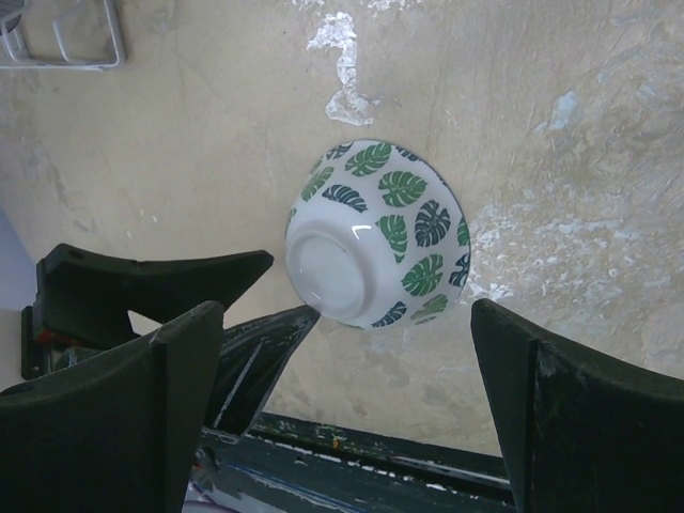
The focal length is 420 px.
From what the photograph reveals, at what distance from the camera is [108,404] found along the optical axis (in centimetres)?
7.9

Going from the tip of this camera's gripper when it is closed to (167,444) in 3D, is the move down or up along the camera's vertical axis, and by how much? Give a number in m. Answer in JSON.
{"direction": "down", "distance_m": 0.030}

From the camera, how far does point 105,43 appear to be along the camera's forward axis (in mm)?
348

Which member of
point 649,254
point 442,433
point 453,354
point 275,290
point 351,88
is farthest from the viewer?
point 275,290

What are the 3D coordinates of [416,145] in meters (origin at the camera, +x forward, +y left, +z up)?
(0.225, -0.036, 0.062)

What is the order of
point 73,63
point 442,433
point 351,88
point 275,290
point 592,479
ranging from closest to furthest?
point 592,479, point 351,88, point 442,433, point 275,290, point 73,63

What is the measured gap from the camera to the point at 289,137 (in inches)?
10.77

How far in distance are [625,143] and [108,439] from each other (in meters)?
0.20

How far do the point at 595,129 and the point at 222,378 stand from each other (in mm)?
206

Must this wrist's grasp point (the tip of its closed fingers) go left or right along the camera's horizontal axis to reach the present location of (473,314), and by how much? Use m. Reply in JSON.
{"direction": "right", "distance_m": 0.045}

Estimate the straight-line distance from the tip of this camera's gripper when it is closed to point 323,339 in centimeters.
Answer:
19.7

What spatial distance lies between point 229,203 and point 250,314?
0.354 feet

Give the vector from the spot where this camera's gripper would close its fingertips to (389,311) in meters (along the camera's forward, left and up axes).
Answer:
(0.076, -0.023, -0.011)

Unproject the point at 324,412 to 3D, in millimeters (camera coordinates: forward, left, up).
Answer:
(384, 23, -137)

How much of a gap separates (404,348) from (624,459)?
227mm

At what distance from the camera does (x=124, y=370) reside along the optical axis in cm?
8.5

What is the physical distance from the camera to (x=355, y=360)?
328 millimetres

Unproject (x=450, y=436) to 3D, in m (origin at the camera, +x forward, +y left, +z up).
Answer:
(0.302, -0.073, -0.126)

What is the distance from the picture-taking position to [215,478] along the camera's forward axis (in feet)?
1.99

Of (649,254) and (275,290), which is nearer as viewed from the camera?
(649,254)

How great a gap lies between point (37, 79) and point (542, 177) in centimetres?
51.6

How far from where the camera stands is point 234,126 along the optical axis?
30.0 centimetres

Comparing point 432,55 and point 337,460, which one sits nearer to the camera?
point 432,55

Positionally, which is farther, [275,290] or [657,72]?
[275,290]

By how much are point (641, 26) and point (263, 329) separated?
0.674 feet

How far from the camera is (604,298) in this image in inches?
7.89

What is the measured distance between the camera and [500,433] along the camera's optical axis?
0.12 m
